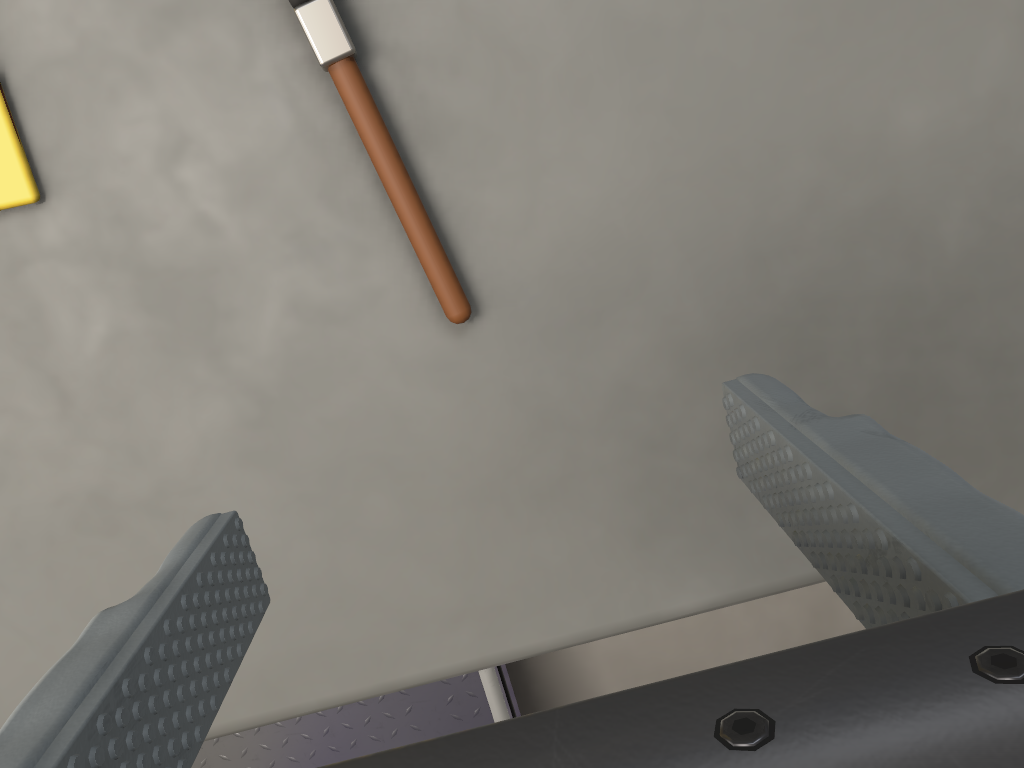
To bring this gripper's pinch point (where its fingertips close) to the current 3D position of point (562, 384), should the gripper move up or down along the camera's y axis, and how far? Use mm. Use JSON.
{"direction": "up", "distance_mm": 25}

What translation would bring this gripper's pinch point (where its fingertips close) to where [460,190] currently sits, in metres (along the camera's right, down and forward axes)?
(-0.018, -0.110, 0.174)

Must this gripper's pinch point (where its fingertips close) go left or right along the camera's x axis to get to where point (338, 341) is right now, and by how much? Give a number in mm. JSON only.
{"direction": "left", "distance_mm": 75}

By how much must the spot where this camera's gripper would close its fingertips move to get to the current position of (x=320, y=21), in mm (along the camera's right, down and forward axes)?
(-72, -170, 140)

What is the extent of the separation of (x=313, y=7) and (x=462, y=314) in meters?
0.137

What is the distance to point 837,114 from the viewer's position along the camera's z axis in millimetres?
356

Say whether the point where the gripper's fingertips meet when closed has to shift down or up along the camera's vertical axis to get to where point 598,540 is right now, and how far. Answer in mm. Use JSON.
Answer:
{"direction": "down", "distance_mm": 53}

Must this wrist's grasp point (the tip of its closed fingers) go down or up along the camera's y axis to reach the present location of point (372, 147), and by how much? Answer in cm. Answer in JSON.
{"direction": "up", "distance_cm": 12.4}

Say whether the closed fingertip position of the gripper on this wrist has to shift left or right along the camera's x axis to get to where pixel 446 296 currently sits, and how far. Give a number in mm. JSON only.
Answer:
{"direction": "left", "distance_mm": 24}

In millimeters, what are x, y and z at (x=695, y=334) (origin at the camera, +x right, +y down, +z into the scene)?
(86, -23, 379)

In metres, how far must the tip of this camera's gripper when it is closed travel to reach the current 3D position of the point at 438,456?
0.208

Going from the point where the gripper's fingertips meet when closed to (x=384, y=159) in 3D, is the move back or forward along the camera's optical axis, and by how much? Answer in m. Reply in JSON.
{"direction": "forward", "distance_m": 0.157}

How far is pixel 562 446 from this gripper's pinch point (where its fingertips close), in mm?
209

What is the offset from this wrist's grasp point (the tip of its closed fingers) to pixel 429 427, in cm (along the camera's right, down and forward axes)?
(-3.4, -0.4, 20.2)

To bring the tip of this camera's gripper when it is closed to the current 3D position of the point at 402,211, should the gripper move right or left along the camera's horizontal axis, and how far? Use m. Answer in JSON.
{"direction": "left", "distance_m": 0.042}

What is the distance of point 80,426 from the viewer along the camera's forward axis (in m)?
0.379

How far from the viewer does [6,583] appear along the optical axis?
39.8cm

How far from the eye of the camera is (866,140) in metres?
0.359
